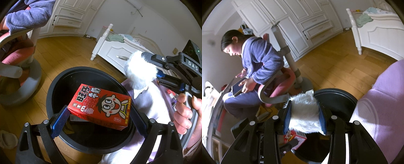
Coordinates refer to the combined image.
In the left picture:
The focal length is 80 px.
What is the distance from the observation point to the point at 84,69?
10.47 inches

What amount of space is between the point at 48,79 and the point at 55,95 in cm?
61.6

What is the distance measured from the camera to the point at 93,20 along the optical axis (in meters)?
1.93

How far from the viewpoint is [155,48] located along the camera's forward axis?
2.18m

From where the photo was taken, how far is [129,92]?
0.28 metres

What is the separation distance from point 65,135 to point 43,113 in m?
0.49

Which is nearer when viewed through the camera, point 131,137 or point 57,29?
point 131,137

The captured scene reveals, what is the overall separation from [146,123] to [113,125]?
4.3 cm

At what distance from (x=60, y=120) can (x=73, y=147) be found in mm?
70

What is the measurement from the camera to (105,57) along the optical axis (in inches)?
47.43

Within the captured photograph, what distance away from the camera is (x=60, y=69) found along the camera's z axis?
82.3 cm

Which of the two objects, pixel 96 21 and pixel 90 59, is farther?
pixel 96 21

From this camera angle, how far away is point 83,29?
1.94 meters

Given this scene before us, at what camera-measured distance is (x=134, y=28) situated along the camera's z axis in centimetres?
220.2

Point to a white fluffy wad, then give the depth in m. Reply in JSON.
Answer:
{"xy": [140, 73], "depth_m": 0.115}

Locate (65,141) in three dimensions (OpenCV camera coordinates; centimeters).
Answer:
(-5.9, 10.0, 10.0)

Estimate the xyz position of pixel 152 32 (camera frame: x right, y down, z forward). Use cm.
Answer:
(203.9, -200.2, 195.3)

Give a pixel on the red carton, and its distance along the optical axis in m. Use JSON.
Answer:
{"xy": [101, 106], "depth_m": 0.101}

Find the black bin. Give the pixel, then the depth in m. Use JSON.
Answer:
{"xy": [53, 88], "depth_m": 0.160}

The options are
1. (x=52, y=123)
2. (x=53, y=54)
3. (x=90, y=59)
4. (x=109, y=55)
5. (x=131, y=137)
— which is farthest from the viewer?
(x=90, y=59)
